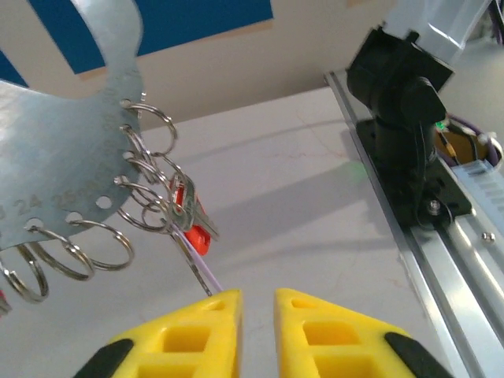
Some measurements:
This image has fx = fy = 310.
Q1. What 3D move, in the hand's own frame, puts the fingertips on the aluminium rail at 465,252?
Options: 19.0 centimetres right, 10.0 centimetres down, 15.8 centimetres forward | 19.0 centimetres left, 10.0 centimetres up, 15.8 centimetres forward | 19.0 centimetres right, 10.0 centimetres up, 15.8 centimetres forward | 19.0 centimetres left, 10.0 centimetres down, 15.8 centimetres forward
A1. 19.0 centimetres right, 10.0 centimetres down, 15.8 centimetres forward

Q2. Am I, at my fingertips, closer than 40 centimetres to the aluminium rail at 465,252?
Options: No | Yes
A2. Yes

